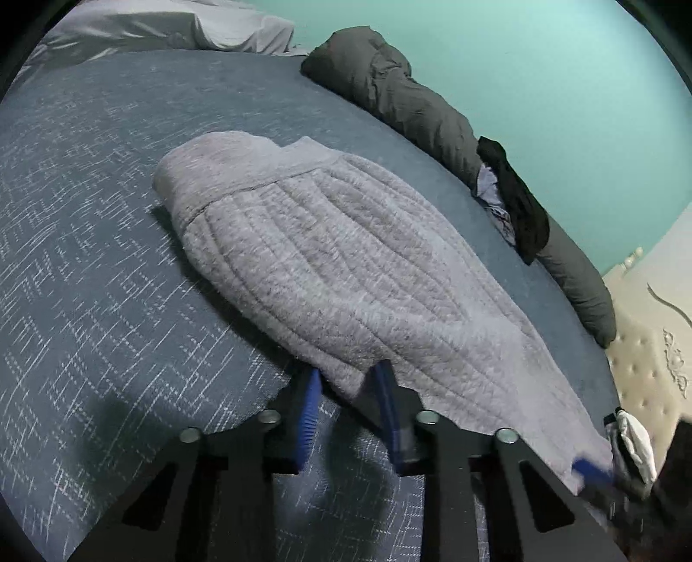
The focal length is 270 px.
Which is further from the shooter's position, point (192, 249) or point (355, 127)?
point (355, 127)

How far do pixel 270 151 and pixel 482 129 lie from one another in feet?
3.683

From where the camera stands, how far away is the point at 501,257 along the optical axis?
500 mm

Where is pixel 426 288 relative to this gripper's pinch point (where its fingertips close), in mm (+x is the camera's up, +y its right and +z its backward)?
(38, 44, -10)

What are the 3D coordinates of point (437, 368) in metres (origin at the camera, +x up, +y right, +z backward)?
(-0.036, 0.045, -0.122)

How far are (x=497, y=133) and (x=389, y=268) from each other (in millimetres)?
1144

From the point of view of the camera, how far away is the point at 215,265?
0.334ft

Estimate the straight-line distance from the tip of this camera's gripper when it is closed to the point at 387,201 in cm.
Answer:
9.6

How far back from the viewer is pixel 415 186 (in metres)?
0.411

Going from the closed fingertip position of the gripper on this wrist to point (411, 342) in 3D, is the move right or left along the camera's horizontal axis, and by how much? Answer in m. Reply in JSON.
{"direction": "right", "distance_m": 0.030}

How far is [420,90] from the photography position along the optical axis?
0.571 m

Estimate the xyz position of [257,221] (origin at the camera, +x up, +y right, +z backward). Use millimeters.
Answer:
(32, -38, -108)

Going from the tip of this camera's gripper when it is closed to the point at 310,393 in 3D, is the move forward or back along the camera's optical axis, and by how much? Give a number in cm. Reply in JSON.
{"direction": "back", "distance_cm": 3.5}

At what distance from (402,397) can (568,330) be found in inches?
35.00

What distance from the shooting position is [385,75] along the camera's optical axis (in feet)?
1.783

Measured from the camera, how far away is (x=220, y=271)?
102 mm

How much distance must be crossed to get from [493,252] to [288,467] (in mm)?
535

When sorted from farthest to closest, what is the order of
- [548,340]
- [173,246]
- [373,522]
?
[548,340] > [173,246] > [373,522]

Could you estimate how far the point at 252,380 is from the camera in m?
0.108

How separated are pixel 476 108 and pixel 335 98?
672 millimetres

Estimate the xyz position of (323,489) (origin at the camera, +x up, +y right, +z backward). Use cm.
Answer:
(-8.5, -0.9, -9.4)

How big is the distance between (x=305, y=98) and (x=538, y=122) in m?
1.015

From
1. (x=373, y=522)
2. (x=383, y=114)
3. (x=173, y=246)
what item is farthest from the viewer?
(x=383, y=114)

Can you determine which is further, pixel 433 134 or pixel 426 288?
pixel 433 134

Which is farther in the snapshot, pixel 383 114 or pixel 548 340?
pixel 383 114

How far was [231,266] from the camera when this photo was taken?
101 millimetres

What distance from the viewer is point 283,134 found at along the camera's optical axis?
0.269m
